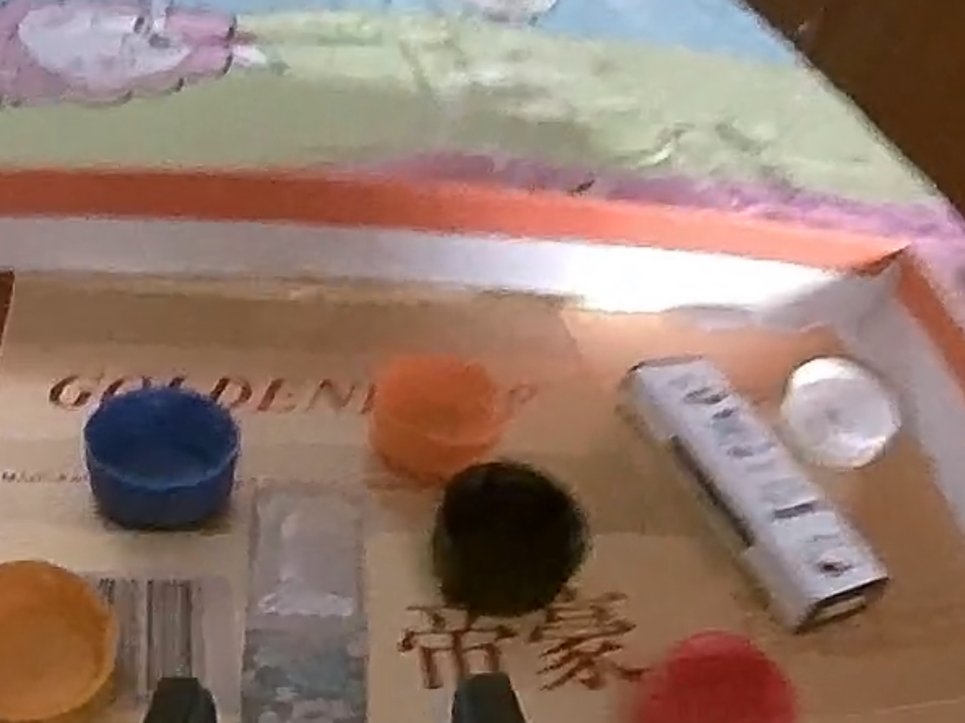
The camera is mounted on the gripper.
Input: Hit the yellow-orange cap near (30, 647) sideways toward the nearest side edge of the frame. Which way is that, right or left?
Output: Left.
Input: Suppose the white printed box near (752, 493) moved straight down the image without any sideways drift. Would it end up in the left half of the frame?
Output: No.
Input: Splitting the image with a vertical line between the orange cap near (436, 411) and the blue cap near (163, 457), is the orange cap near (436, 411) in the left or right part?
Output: Right.
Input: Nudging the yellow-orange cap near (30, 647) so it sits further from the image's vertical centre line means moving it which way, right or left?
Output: Left.
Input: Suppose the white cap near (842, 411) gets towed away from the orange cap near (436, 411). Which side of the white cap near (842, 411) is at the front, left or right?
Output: Right.
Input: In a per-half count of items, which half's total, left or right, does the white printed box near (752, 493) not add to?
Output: Left.
